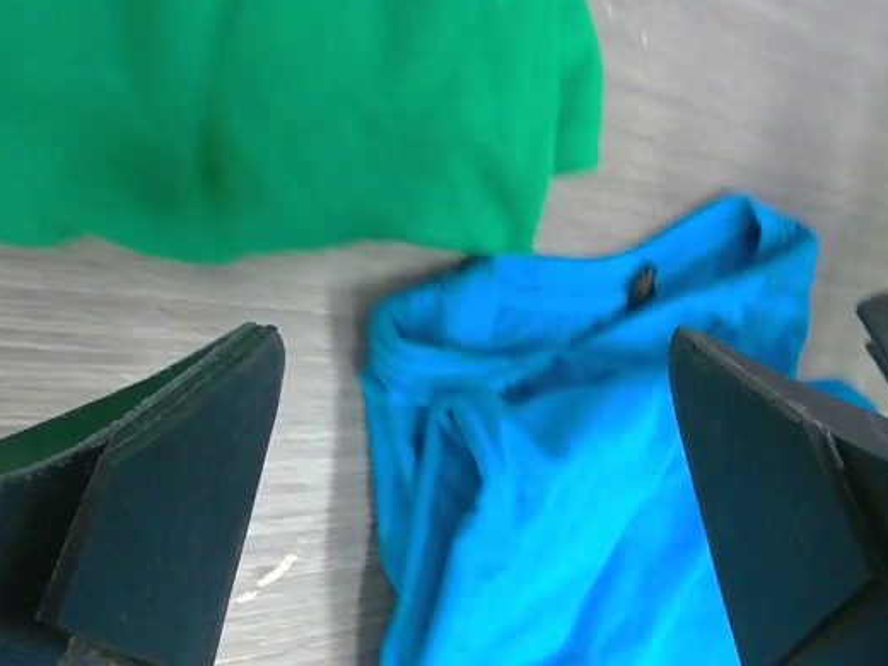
Do you know how far the fingertips are from the soft bright blue cotton t-shirt at <543, 533> in cm? Use a full sentence.
Distance from the claw tips to the soft bright blue cotton t-shirt at <543, 533> is estimated at 11.8 cm.
The green t-shirt at <221, 52> within 20 cm of the fingers' ends?
Yes
